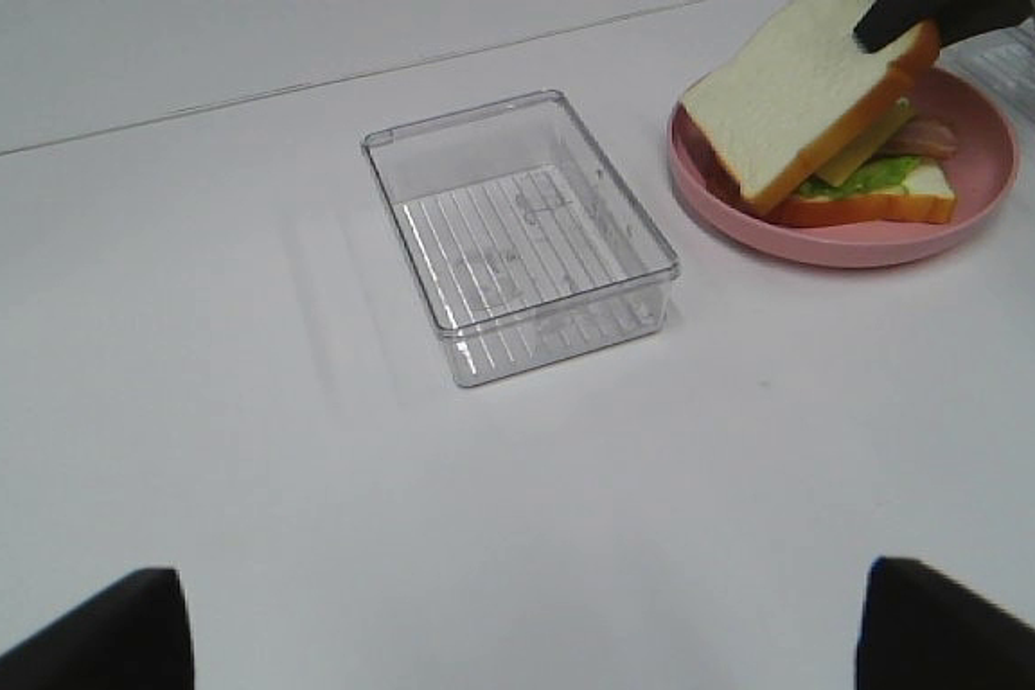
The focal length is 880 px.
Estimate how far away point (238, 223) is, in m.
0.578
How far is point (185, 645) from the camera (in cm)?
12.0
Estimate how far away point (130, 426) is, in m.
0.469
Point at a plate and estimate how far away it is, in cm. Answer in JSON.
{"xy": [983, 169], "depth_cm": 54.7}
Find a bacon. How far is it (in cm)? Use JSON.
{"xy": [924, 135], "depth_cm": 54.4}
